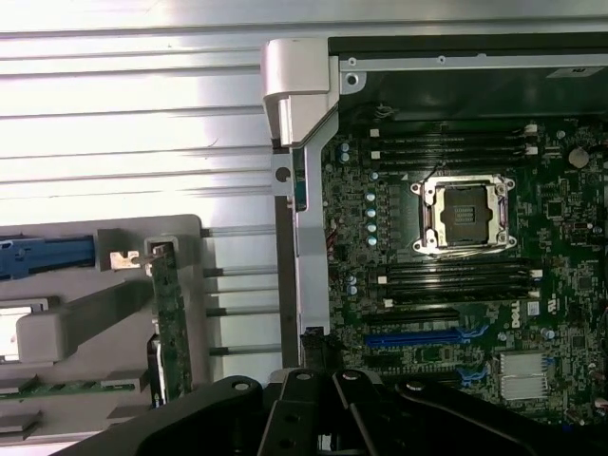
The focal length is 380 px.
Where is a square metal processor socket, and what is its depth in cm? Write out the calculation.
Position in the image: (463, 208)
Edges: (421, 216), (507, 213)
Apparent size = √((507 − 421)² + (216 − 213)²) = 86 px
Actual size ≈ 8.5 cm
Depth = focal length × actual size / apparent size = 380 × 8.5 / 86 = 37.6 cm
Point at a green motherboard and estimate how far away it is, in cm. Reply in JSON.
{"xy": [488, 313], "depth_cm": 36.2}
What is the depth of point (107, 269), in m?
0.335
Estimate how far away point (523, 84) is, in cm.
24.9
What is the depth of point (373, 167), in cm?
34.2
